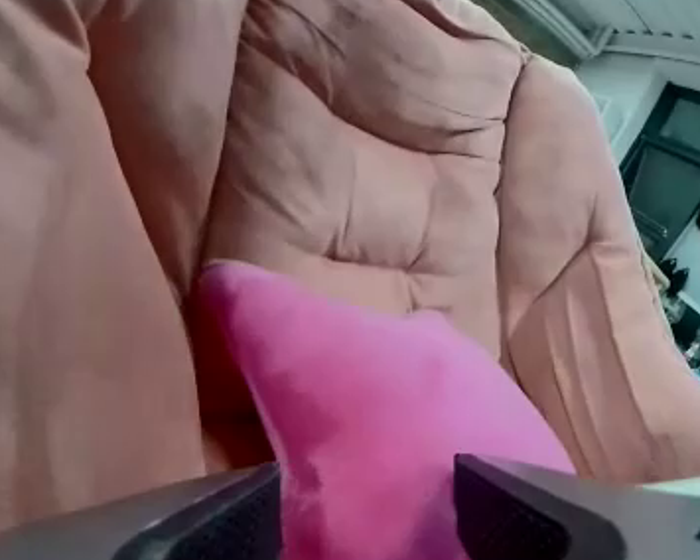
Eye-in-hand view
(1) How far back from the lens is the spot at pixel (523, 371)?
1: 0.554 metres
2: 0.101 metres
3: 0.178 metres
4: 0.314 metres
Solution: 4
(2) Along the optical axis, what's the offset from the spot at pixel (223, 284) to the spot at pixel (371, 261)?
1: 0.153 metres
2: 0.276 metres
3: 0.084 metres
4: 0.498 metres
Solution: 1
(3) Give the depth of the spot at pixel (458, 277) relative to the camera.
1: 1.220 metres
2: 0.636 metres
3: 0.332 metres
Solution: 3
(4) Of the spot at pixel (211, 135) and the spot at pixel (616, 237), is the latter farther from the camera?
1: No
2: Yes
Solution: 2
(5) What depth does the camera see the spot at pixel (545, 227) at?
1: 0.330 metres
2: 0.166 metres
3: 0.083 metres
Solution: 1
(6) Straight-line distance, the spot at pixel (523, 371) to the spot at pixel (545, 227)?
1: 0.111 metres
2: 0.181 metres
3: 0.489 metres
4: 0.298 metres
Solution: 2
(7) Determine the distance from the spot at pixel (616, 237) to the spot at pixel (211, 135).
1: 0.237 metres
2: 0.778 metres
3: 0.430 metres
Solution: 3
